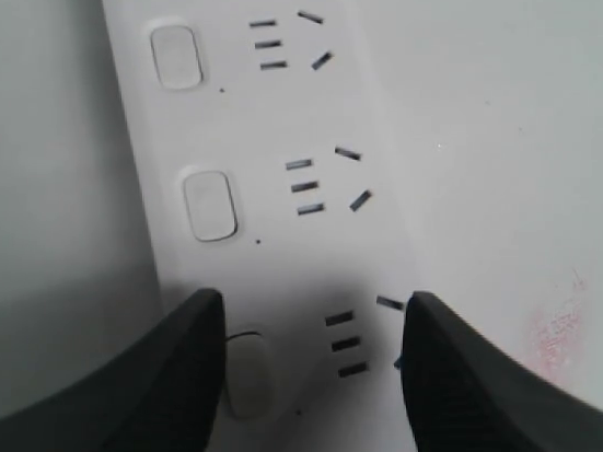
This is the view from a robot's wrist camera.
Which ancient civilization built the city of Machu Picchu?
The Inca civilization
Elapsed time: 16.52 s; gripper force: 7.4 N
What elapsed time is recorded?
16.52 s
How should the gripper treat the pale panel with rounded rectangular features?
Gently, with light and even pressure
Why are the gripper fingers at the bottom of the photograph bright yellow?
The gripper fingers are not bright yellow; they are black.
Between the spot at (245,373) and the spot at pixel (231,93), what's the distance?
~72 millimetres
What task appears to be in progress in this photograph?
Possibly positioning over or handling a pale panel
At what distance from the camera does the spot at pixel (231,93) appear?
~144 millimetres
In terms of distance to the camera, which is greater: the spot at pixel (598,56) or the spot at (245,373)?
the spot at pixel (598,56)
